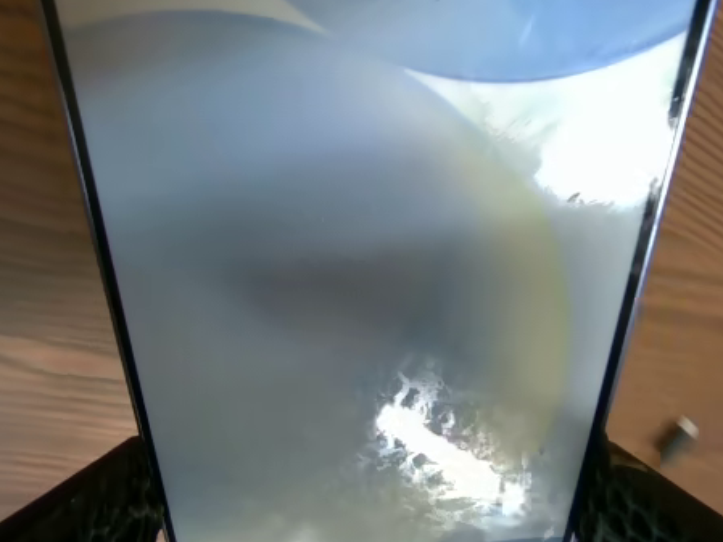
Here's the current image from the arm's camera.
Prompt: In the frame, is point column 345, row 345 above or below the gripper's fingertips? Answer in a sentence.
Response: In the frame, point column 345, row 345 is above the gripper's fingertips.

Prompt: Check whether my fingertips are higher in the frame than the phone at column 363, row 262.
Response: No.

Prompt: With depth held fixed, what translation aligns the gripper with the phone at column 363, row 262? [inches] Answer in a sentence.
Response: Shift 0.0 in to the left and 1.7 in up.

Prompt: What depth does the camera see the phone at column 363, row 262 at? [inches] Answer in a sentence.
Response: That's 2.8 in.

